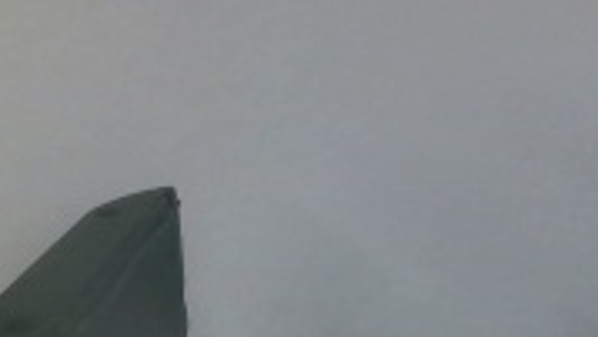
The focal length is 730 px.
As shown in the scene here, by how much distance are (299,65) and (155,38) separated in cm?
4.0

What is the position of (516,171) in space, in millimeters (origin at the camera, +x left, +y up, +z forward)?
(-45, -1, 145)

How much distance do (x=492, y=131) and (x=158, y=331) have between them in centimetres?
8.9

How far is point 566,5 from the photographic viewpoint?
0.173 meters

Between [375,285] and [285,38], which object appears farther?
[285,38]

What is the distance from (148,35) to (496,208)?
10.2cm

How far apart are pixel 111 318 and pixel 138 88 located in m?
0.111

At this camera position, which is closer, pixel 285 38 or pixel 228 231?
pixel 228 231

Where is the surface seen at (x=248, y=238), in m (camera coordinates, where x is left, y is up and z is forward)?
(0.009, -0.014, 0.146)

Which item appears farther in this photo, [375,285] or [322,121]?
[322,121]

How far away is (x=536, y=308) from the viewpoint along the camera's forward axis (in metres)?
0.125

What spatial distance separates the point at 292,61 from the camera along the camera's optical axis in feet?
0.580

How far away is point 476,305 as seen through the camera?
0.420ft

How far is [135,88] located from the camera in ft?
0.592

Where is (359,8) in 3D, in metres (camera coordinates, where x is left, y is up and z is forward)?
(-0.016, 0.041, 0.185)

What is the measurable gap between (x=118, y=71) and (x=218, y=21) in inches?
1.11

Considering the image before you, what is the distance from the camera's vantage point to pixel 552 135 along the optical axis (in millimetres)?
149

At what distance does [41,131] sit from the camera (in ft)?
0.577

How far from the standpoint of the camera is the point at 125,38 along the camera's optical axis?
7.59 inches

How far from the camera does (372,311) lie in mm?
131

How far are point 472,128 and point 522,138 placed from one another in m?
0.011
